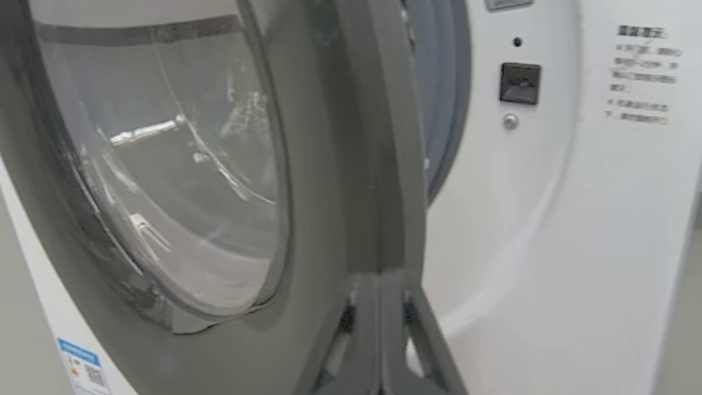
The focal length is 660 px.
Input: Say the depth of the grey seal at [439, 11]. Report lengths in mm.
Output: Depth: 379 mm.
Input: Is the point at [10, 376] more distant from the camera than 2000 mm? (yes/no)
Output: no
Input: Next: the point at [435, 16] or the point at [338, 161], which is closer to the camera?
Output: The point at [338, 161] is closer.
